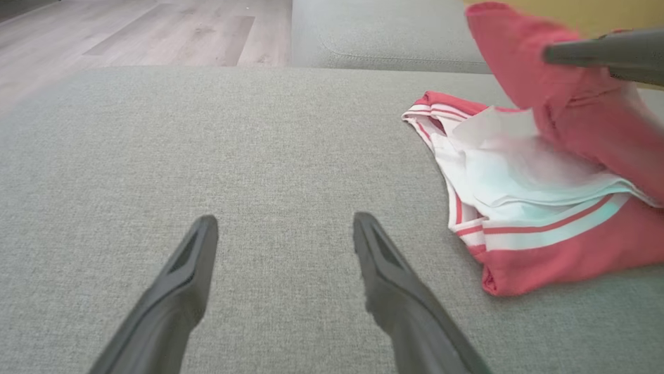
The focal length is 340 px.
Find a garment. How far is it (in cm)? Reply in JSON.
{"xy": [575, 182], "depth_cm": 21.8}
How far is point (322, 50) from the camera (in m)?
0.70
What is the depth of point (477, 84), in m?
0.42
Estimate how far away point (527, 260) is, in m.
0.19
